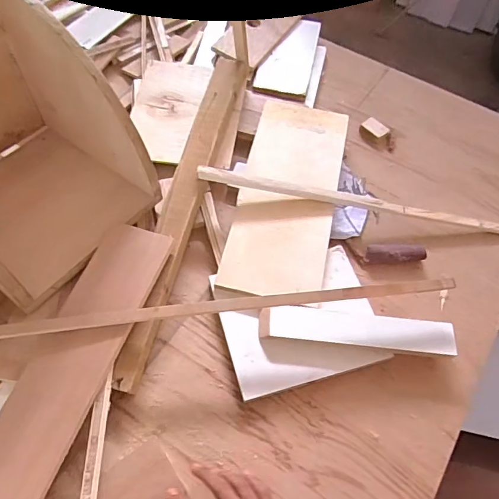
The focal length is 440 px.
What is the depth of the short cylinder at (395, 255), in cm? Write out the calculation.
Edges: (365, 254), (426, 254)
Real size ≈ 10.8 cm
Apparent size = 426 - 365 = 61 px
Depth = focal length · real size / apparent size = 440 · 10.8 / 61 = 77.9 cm
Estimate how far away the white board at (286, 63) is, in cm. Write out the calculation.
Edges: (302, 20), (285, 96)
Real size ≈ 18.0 cm
Apparent size = √((302 - 285)² + (96 - 20)²) = 78 px
Depth = focal length · real size / apparent size = 440 · 18.0 / 78 = 101.5 cm
